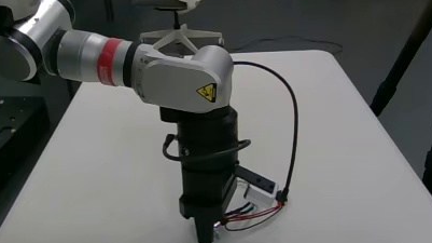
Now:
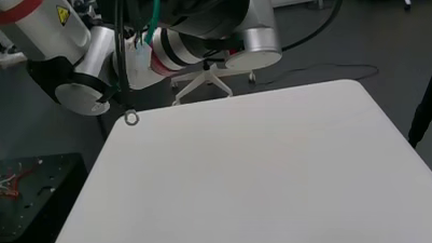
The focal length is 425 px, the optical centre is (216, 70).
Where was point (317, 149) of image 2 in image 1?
[289, 110]
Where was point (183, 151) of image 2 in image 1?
hidden
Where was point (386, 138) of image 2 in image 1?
[353, 107]
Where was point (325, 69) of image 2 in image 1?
[293, 42]
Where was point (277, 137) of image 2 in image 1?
[252, 96]
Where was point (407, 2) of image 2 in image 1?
out of view
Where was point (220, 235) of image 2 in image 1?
hidden
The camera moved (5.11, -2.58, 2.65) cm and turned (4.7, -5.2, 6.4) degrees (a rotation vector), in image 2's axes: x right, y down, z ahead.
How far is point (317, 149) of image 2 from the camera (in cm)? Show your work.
Match in image 1: (289, 110)
Lens distortion: small
Corrected for the turn = (289, 110) rotated by (-4.7, 5.2, -6.4) degrees = (337, 136)
Disparity in x = 337 - 317 = 20 px
Pixels from centre = 337 - 216 = 121 px
Depth = (focal length * move right - pixels from centre * move ahead) / disparity = (425 * 5.11 - 121 * 2.65) / 20 = (2171.75 - 320.65) / 20 = 1851.1 / 20 = 92.6 cm
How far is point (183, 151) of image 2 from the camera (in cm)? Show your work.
Match in image 1: hidden, so can't triangulate
Estimated depth ≈ 105.0 cm
